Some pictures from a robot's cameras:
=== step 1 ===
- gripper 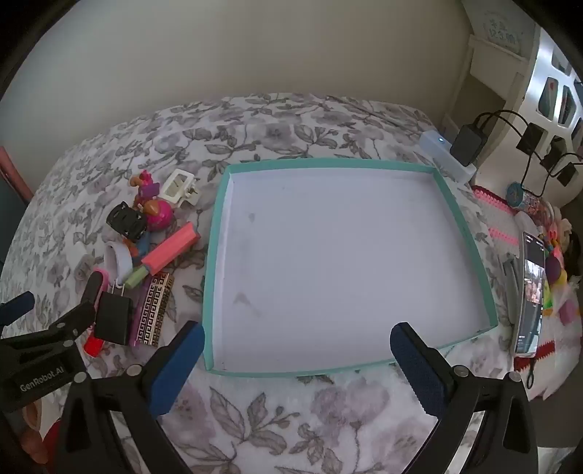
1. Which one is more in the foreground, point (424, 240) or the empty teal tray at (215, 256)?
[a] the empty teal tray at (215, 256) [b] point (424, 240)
a
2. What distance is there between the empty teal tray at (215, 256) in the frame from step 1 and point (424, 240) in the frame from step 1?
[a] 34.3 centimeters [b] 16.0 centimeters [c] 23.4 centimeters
c
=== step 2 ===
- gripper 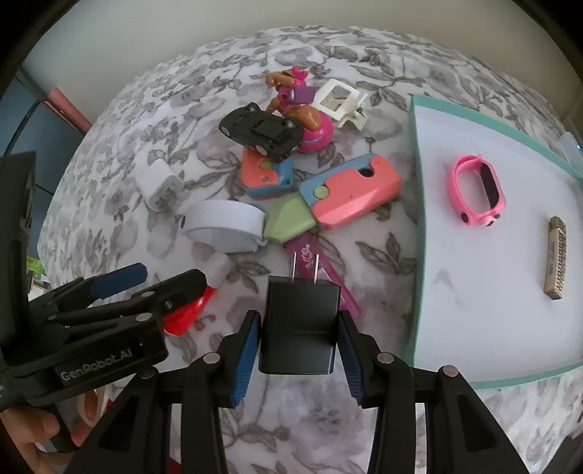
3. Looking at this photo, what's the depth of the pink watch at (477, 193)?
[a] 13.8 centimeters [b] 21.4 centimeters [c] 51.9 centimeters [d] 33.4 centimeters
a
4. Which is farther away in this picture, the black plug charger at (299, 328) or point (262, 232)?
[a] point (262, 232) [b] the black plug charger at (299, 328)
a
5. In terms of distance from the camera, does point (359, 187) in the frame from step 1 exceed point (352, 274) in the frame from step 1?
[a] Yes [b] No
a
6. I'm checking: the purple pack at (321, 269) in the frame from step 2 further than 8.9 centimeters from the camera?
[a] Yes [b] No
a
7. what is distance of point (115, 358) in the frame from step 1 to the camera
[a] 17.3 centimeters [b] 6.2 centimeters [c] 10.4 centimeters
a
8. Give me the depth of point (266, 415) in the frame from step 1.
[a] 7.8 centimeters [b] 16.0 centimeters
b
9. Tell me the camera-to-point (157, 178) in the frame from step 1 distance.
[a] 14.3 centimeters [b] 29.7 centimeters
b
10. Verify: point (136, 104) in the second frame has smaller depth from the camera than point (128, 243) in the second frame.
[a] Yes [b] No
b
